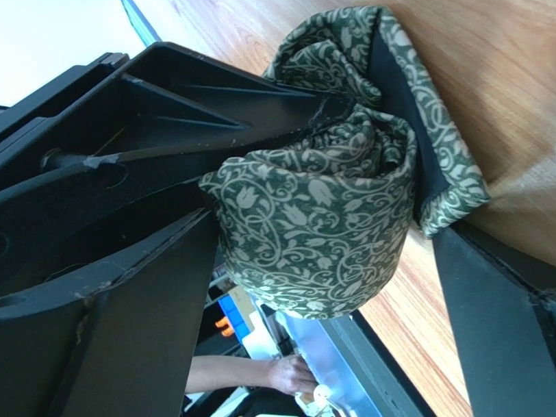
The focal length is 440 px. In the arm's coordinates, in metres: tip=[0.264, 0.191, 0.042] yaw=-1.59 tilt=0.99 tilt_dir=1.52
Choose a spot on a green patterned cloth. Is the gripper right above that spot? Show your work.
Green patterned cloth: pixel (316, 196)
Where the gripper would land: (404, 176)
Error right in the picture ≈ 0.011 m, ignoring height (the point only appears left of the landing spot because of the viewpoint)
Error up in the picture ≈ 0.031 m, ignoring height (the point only appears below the landing spot because of the viewpoint)
Picture right, in the arm's axes = (cos(yaw), sin(yaw)) = (cos(-1.59), sin(-1.59)) = (-0.019, -1.000)
Picture up, in the arm's axes = (-sin(yaw), cos(yaw)) = (1.000, -0.019)
Move = error right * picture right + error up * picture up = 0.011 * (-0.019, -1.000) + 0.031 * (1.000, -0.019) = (0.031, -0.012) m
Goal = tip + move = (0.264, 0.191) + (0.031, -0.012) = (0.295, 0.179) m
Length of the move = sqrt(0.031^2 + (-0.012)^2) = 0.033 m
Lined up (within 0.02 m)? 0.033 >= 0.02, so no
